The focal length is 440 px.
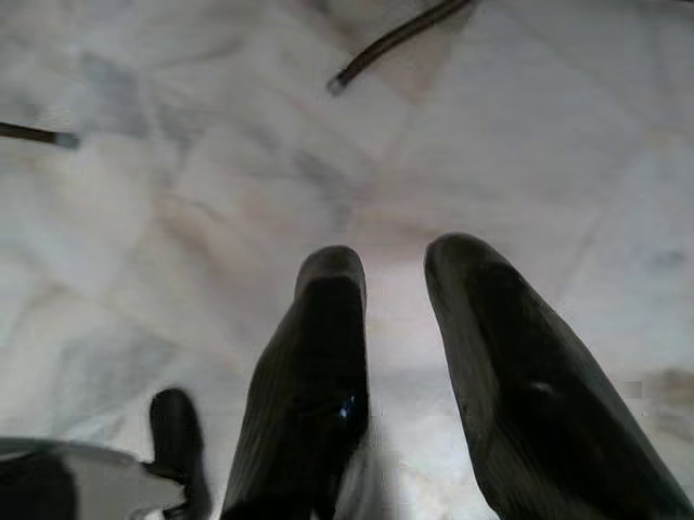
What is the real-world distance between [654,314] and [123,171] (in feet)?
2.79

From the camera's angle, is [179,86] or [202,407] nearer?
[202,407]

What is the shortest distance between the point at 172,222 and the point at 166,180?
0.08 metres

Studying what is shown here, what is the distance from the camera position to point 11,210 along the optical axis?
2.423ft

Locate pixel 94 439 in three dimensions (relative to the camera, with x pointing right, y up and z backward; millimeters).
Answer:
(-372, -266, -633)

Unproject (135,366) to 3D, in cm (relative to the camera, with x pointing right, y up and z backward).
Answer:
(-31.9, -16.3, -64.4)

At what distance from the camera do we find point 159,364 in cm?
64.2

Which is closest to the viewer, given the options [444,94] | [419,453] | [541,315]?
[541,315]

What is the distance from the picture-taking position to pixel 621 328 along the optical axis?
61.9 cm

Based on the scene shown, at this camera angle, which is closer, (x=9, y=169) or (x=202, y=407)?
(x=202, y=407)

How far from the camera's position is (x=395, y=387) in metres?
0.63

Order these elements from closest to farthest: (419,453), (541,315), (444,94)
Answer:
(541,315) → (419,453) → (444,94)

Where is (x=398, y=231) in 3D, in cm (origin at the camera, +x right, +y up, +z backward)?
(7.4, 3.9, -65.7)

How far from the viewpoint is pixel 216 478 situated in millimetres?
611

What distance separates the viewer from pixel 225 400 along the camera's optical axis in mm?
629

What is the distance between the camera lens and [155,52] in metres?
0.79

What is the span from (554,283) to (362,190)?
31.4 centimetres

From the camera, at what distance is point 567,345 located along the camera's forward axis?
0.06 m

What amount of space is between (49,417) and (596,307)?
0.82 meters

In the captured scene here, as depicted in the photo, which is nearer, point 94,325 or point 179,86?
point 94,325

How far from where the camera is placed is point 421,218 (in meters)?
0.66

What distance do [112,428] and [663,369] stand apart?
0.79 meters

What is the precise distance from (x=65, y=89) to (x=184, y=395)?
0.60m
